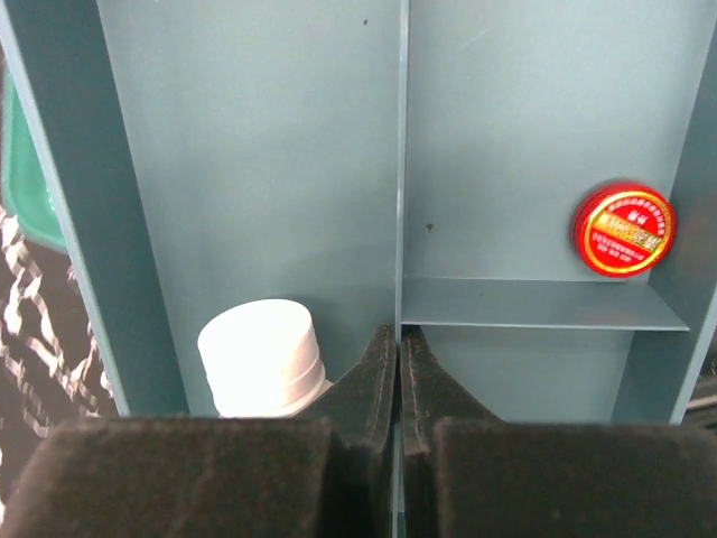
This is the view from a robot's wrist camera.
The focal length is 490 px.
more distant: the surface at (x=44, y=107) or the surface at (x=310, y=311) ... the surface at (x=310, y=311)
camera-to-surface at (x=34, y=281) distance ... 40 cm
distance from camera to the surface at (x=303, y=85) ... 12 cm
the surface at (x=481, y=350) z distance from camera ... 15 cm
